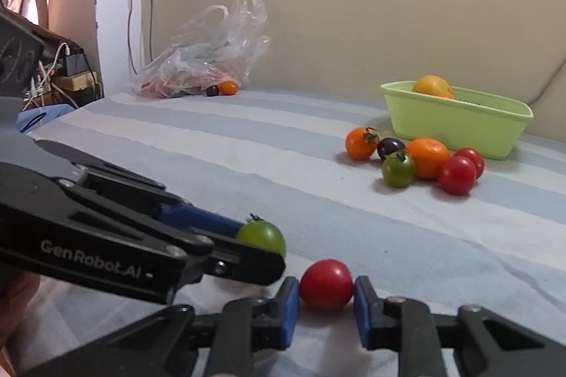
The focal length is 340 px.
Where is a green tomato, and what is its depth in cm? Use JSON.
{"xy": [397, 168], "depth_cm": 25.8}
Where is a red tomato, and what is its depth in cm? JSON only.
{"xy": [325, 287], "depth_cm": 14.2}
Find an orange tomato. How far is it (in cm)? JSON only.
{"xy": [428, 153], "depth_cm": 26.7}
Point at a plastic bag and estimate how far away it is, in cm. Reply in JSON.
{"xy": [205, 53], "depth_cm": 57.8}
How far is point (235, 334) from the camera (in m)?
0.08
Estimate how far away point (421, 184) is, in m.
0.27
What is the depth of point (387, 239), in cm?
20.9
